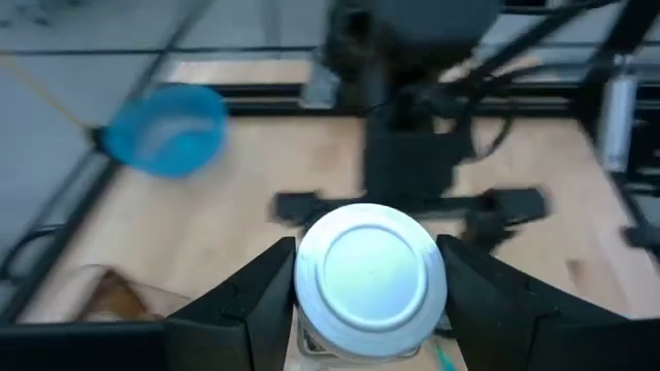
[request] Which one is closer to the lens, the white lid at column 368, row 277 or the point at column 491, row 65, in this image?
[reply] white lid at column 368, row 277
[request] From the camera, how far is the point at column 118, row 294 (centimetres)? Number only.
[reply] 28.6
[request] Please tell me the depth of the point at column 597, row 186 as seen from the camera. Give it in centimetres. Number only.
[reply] 43.3
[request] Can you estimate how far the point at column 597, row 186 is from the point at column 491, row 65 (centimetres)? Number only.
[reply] 21.3
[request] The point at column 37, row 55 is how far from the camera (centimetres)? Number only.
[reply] 259.8
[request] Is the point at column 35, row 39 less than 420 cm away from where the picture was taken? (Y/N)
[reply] Y
